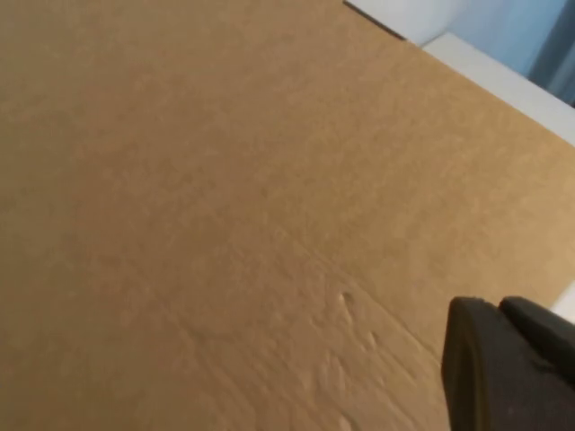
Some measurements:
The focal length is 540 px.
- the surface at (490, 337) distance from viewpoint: 0.096 m.
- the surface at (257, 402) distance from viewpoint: 0.173 m.
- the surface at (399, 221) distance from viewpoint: 0.225 m.
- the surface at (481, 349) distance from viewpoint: 0.091 m.
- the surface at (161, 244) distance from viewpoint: 0.206 m.
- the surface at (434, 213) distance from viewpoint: 0.230 m.
